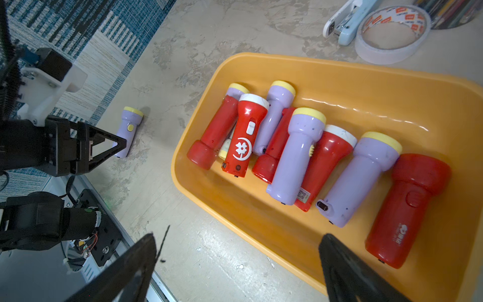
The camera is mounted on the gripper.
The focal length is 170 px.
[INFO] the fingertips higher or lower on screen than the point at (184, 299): higher
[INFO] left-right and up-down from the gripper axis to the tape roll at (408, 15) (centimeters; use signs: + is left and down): (-27.2, -14.7)
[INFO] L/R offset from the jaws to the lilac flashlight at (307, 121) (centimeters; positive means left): -9.2
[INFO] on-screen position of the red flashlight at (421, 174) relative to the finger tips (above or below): above
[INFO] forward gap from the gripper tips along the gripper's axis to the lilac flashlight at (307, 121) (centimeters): 15.9
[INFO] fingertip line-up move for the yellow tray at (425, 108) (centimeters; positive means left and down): (-23.5, -3.6)
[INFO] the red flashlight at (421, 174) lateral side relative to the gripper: right
